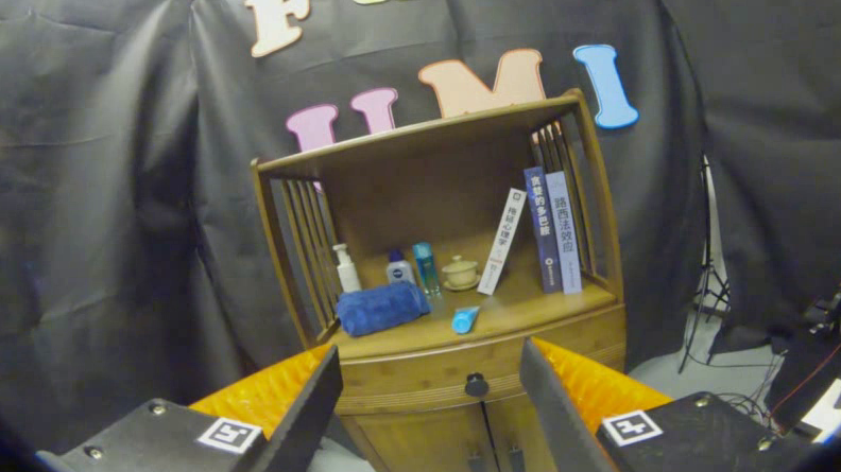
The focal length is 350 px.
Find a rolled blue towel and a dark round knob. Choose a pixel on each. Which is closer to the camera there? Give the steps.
Rolled blue towel: pixel (380, 308), depth: about 63.0 cm
Dark round knob: pixel (476, 385), depth: about 50.1 cm
Comparison: 50.1 < 63.0
Answer: dark round knob
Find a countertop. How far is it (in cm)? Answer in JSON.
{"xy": [504, 313], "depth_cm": 60.0}
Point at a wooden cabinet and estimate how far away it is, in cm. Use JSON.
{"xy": [441, 318], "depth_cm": 63.8}
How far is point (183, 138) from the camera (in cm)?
73.1
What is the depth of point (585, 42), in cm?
86.0
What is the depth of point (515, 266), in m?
0.853
